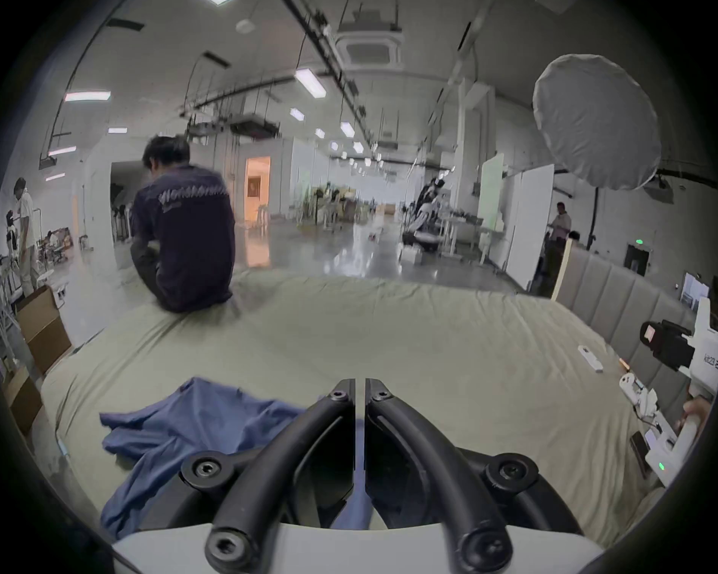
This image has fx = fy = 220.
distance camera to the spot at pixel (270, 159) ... 590cm.
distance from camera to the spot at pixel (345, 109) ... 543cm.
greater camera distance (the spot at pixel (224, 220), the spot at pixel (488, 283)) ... The spot at pixel (488, 283).
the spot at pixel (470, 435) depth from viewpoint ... 30cm.
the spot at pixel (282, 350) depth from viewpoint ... 49cm.
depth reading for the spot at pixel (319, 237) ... 471cm.
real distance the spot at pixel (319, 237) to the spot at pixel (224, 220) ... 419cm.
